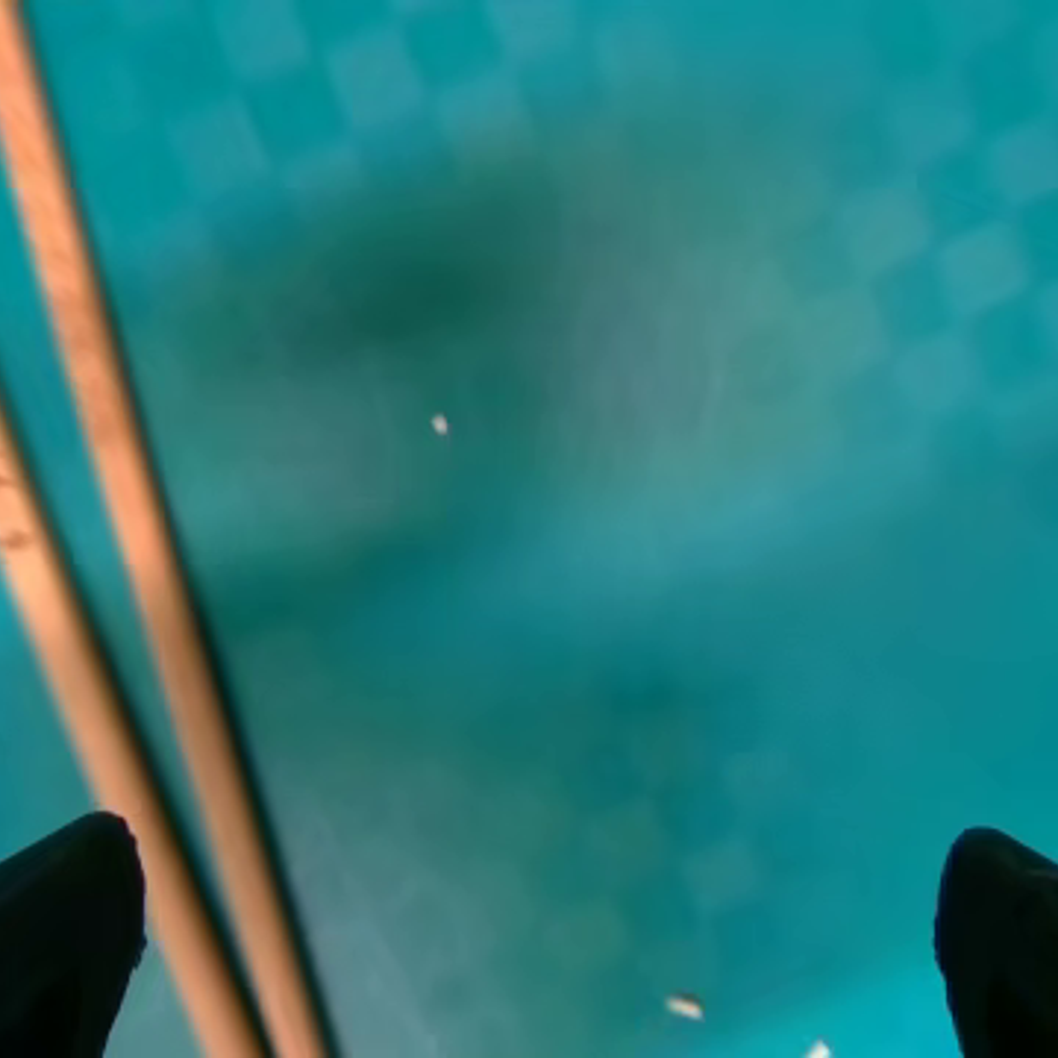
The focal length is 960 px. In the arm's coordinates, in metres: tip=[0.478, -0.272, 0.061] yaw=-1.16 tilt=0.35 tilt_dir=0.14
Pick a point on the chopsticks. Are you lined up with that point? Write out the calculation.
Chopsticks: pixel (45, 559)
Spot straight below the gripper: (502, 699)
Gap right in the image: about -0.068 m
Gap up in the image: about 0.023 m
Image right, in the arm's axes = (cos(yaw), sin(yaw)) = (cos(-1.16), sin(-1.16)) = (0.399, -0.917)
Image up, in the arm's axes = (-sin(yaw), cos(yaw)) = (0.917, 0.399)
Move = gap right * image right + gap up * image up = -0.068 * (0.399, -0.917) + 0.023 * (0.917, 0.399) = (-0.006, 0.072) m
Target = tip + move = (0.478, -0.272) + (-0.006, 0.072) = (0.472, -0.200) m
Distance to move = sqrt((-0.006)^2 + 0.072^2) = 0.072 m
Lined up (within 0.02 m)? 0.072 >= 0.02, so no
